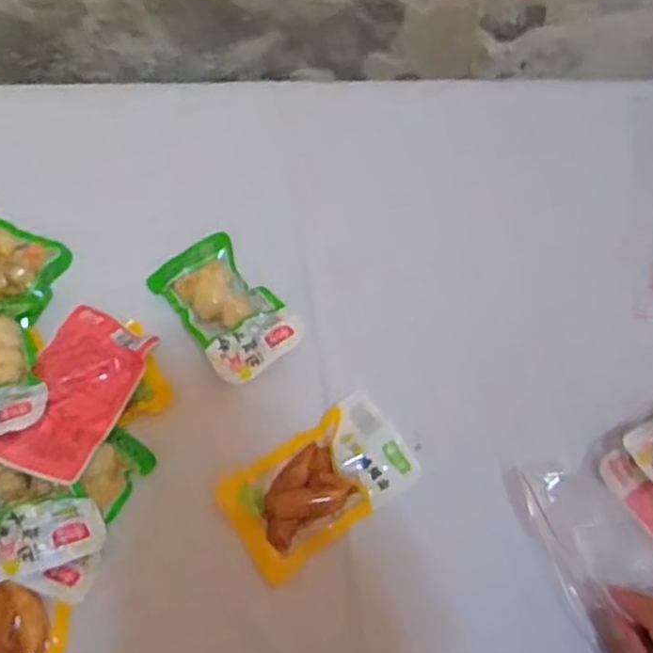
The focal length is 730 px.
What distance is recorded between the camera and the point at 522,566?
522 millimetres

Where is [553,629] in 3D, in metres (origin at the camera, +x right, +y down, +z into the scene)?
(0.159, 0.212, 0.506)

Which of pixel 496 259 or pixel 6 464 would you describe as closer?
pixel 6 464

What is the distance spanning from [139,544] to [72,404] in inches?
4.25

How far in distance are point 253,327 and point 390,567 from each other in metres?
0.204

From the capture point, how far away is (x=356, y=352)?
1.879 ft

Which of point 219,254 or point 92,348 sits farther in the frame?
point 219,254

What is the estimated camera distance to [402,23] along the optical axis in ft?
2.749

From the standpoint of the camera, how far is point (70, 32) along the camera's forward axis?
81.6cm

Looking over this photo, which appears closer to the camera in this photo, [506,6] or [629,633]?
[629,633]

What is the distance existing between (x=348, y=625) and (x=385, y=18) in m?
0.652

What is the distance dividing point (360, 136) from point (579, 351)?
257 millimetres

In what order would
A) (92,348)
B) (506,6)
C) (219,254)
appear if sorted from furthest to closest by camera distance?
(506,6), (219,254), (92,348)

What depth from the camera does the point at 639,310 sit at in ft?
2.015

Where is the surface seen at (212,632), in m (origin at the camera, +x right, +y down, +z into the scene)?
(-0.076, 0.203, 0.474)

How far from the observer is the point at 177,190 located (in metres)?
0.631

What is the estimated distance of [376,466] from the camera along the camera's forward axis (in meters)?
0.531

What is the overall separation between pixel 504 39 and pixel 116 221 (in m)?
0.528

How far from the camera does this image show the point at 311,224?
2.005 ft

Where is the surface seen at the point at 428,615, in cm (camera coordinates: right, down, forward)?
(7.1, 20.2, 50.2)

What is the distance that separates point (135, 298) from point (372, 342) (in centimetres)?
19.6

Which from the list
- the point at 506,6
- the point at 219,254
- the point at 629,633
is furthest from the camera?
the point at 506,6

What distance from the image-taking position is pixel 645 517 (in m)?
0.537
